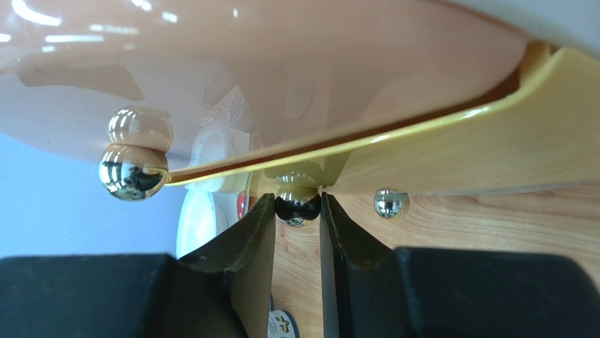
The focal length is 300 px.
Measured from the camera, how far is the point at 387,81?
2.43 inches

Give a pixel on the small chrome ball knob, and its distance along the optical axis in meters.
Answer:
[297, 203], 0.138 meters

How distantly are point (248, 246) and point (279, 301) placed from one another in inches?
13.20

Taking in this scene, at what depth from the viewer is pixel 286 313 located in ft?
1.188

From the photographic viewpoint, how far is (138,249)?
65.2 cm

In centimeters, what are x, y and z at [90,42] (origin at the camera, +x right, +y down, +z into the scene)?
(-4.3, -2.6, 6.2)

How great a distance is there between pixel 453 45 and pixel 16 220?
2.389 feet

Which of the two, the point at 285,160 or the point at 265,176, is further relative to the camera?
the point at 265,176

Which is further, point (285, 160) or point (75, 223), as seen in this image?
point (75, 223)

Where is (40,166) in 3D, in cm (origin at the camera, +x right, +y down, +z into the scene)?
(-46.8, -0.2, 54.7)

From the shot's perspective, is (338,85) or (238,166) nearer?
(338,85)

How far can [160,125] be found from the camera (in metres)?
0.090

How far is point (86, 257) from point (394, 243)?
0.255 meters

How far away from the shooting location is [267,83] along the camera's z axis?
0.219 ft

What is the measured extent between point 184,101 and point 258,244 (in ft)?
0.147

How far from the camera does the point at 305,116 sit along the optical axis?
0.252 feet

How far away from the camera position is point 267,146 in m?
0.096

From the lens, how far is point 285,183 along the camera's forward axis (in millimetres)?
140
